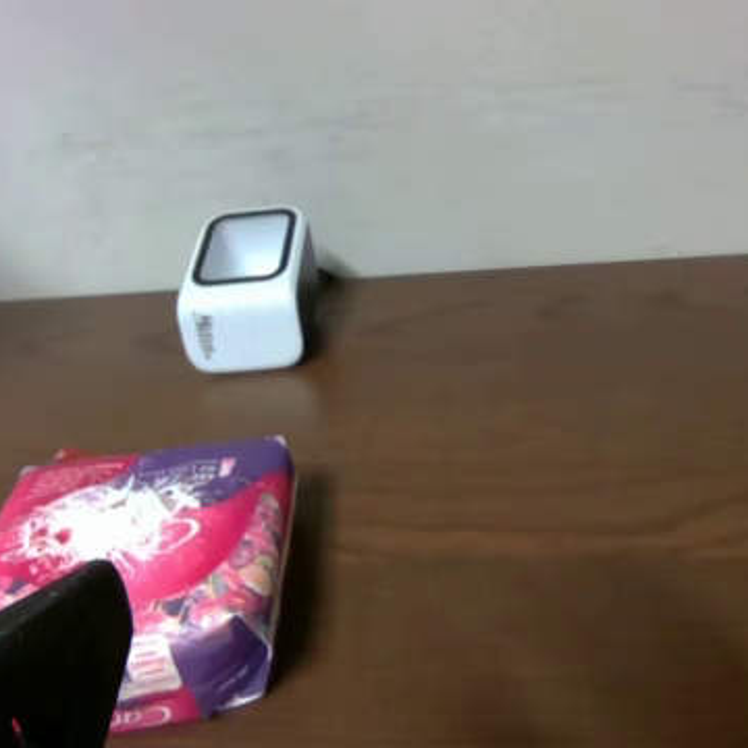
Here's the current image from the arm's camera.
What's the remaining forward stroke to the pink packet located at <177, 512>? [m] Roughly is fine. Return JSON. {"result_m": 0.15}
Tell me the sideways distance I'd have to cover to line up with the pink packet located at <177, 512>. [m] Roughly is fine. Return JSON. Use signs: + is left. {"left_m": 0.11}
